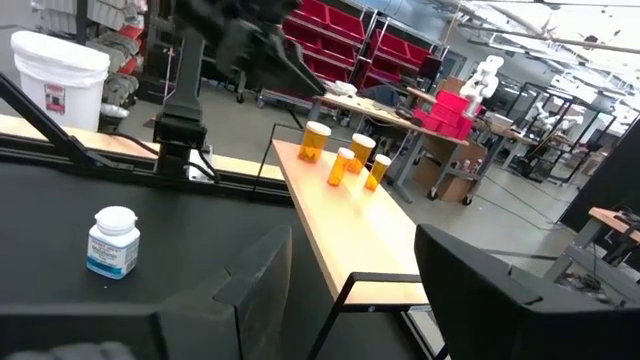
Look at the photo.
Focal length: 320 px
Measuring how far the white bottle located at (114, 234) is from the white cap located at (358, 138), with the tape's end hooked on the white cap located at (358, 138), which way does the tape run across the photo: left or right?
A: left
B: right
A: left
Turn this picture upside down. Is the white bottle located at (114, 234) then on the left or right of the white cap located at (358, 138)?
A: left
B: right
B: right
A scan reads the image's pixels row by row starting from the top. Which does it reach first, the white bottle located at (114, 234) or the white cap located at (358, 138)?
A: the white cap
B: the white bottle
A: the white cap
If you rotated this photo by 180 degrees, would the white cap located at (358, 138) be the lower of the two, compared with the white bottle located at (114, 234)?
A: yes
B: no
A: yes
